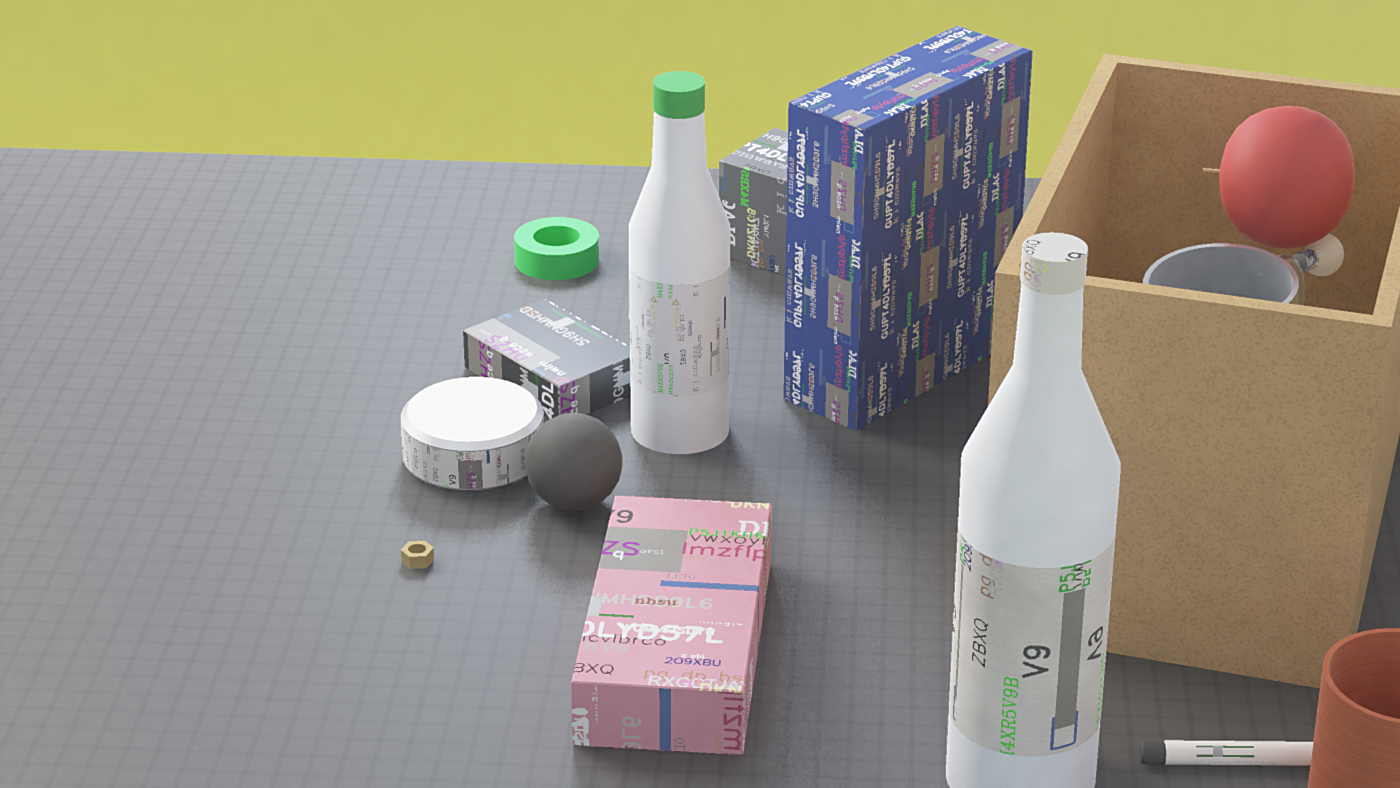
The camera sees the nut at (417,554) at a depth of 1.69 m.
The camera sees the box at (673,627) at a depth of 1.57 m.
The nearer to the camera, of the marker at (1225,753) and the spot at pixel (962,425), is the marker at (1225,753).
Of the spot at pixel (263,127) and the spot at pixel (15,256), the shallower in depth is the spot at pixel (15,256).
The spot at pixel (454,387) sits 1.81 m from the camera.
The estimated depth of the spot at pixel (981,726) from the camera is 1.48 m.
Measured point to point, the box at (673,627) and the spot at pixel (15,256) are 0.68 m apart.
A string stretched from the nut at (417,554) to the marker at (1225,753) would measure 0.47 m.
